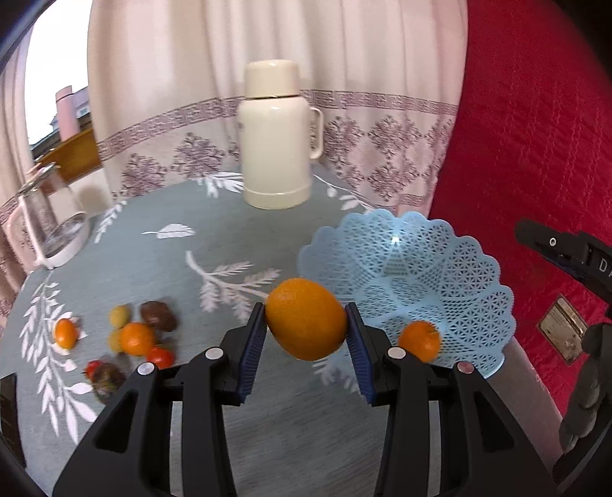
Judging by eye, the point at 193,338 is 0.203 m from the camera.
The range from the camera to the point at 373,296 is 0.240 m.
The point at 446,339 lies at a distance from the point at 183,246 of about 0.349 m.
The camera sees the point at 446,339 at a depth of 0.190 m.
In camera coordinates, the point at 183,246 has a depth of 0.309 m.
In this image, the depth of the point at 235,106 is roughly 0.488 m.
From the camera, the point at 279,130 is more distant than the point at 368,270 by 0.053 m.
